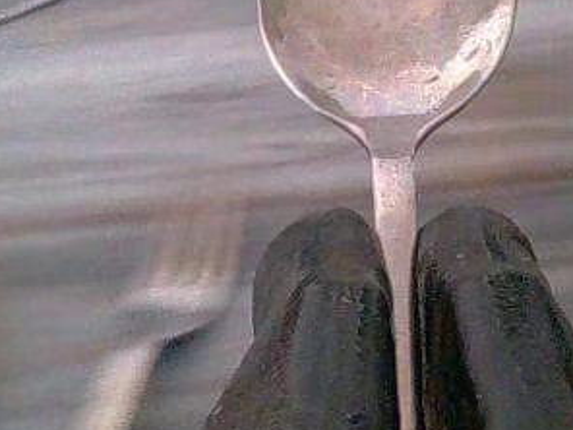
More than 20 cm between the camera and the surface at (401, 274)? No
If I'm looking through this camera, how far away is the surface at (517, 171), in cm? Close to 23.7 cm.
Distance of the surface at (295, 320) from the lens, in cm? I'd say 7.2 cm.
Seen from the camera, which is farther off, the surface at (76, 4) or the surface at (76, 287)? It would be the surface at (76, 4).
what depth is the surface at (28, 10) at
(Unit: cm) 38.8 cm.
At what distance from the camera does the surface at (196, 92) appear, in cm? Approximately 30.1 cm.
